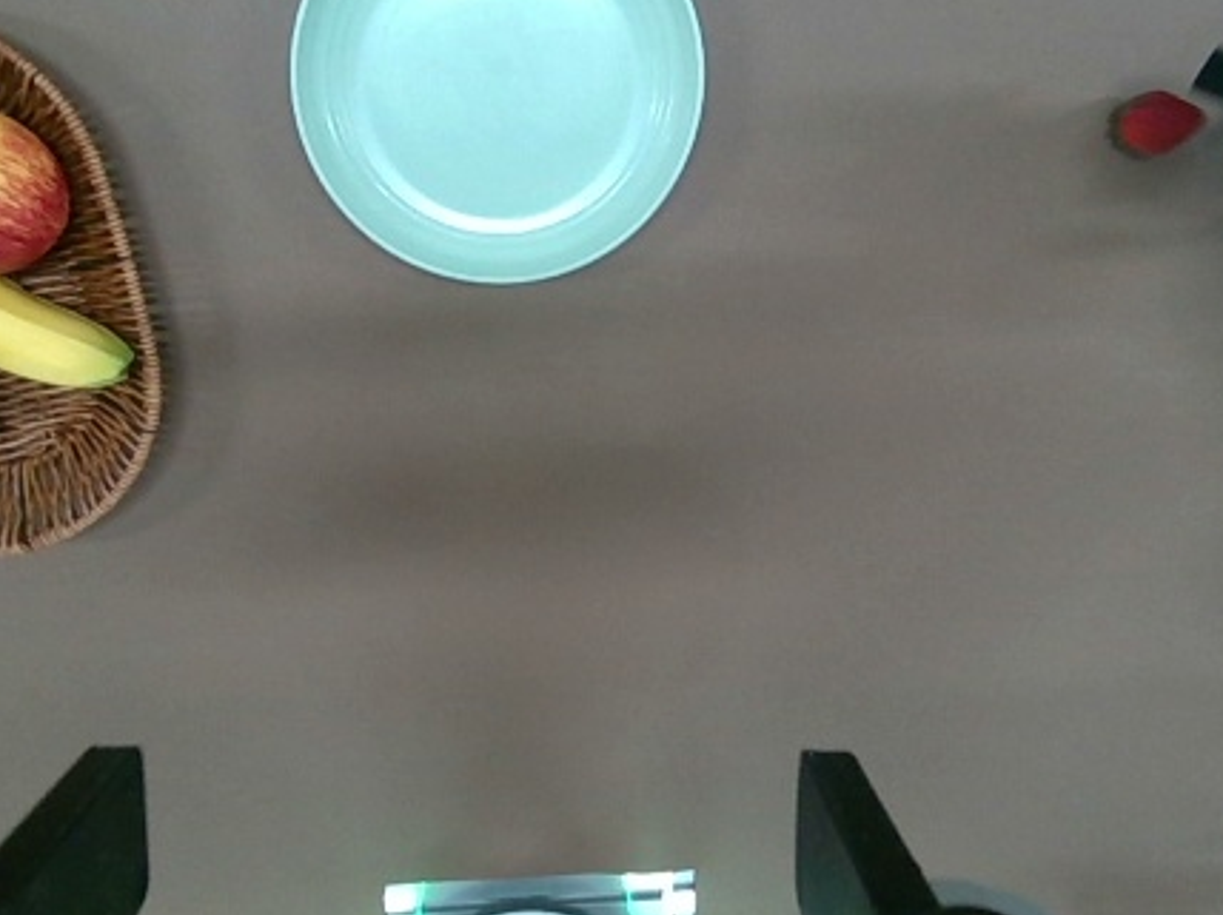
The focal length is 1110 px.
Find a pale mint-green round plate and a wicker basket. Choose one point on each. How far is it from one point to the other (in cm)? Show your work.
Pale mint-green round plate: at (494, 66), depth ≈ 54.6 cm
Wicker basket: at (64, 451), depth ≈ 58.2 cm
Offset across the image ≈ 30.0 cm
Depth offset = 58.2 - 54.6 = 3.6 cm
Straight-line distance = √(offset across the image² + depth offset²) = √(30.0² + 3.6²) = 30.2 cm
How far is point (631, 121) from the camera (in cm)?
55.3
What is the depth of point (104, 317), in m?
0.56
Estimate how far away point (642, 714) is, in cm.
65.7
